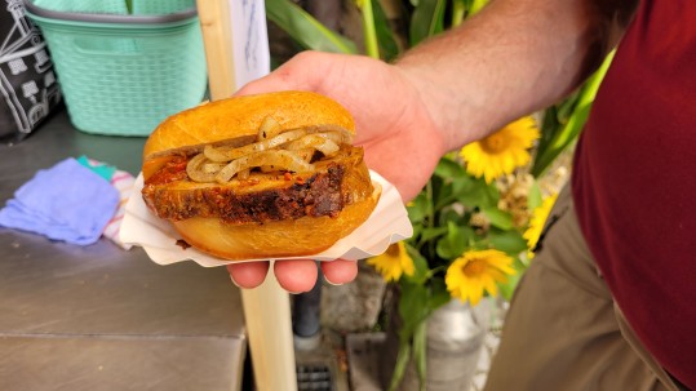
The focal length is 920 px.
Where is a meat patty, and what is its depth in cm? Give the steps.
Location: (251, 192)
Edges: (145, 198), (349, 192)
Span in pixels = sqrt((349 - 145)^2 + (198 - 192)^2) = 204 px
True span ≈ 9.7 cm
Depth = focal length * true span / span in pixels = 920 * 9.7 / 204 = 43.7 cm
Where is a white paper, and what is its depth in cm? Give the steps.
Location: (348, 247)
Edges: (120, 236), (412, 229)
Span in pixels = sqrt((412 - 120)^2 + (236 - 229)^2) = 292 px
True span ≈ 15.3 cm
Depth = focal length * true span / span in pixels = 920 * 15.3 / 292 = 48.2 cm
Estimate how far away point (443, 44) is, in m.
0.573
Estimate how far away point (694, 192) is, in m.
0.406
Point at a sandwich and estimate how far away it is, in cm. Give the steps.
Location: (258, 174)
Edges: (142, 172), (377, 185)
Span in pixels = sqrt((377 - 142)^2 + (185 - 172)^2) = 235 px
True span ≈ 11.5 cm
Depth = focal length * true span / span in pixels = 920 * 11.5 / 235 = 45.0 cm
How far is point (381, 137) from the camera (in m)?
0.542
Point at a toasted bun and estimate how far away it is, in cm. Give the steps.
Location: (247, 125)
Edges: (162, 123), (360, 223)
Span in pixels = sqrt((360 - 162)^2 + (223 - 123)^2) = 222 px
True span ≈ 11.0 cm
Depth = focal length * true span / span in pixels = 920 * 11.0 / 222 = 45.6 cm
